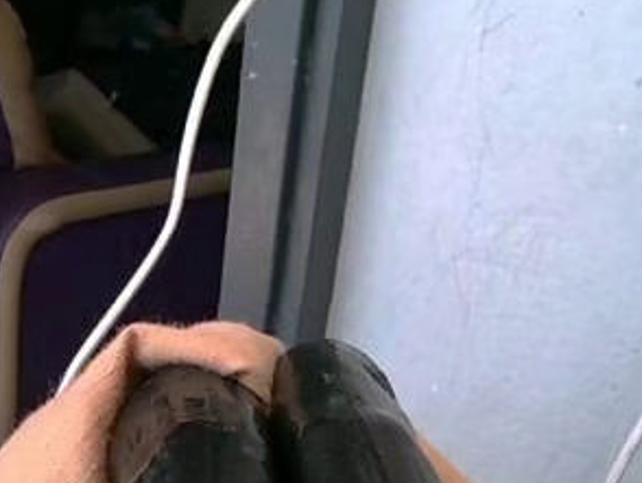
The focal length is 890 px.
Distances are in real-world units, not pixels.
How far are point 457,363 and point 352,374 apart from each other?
26.15 inches

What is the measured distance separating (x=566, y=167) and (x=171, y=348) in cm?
61.4

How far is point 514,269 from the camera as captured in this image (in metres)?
0.705

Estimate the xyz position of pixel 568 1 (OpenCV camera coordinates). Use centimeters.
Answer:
(16.5, -16.2, 65.5)

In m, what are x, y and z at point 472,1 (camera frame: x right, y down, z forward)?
(0.107, -0.172, 0.686)

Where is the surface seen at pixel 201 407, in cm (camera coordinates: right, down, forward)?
(-1.1, 1.5, 8.0)

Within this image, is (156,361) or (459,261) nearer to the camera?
(156,361)

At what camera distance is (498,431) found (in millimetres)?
732

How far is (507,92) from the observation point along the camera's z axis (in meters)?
0.685

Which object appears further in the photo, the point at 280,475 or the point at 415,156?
the point at 415,156

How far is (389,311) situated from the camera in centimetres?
75.9

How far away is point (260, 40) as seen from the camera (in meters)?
0.695

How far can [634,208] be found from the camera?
2.152ft

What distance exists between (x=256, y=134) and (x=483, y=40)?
180mm

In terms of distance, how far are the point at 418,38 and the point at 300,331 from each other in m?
0.248

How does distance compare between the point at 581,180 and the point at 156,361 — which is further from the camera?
the point at 581,180

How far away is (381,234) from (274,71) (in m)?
0.161

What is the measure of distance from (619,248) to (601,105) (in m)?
0.100

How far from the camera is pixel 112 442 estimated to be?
8.8cm

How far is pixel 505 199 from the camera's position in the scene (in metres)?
0.699

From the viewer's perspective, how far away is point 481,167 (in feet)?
2.307
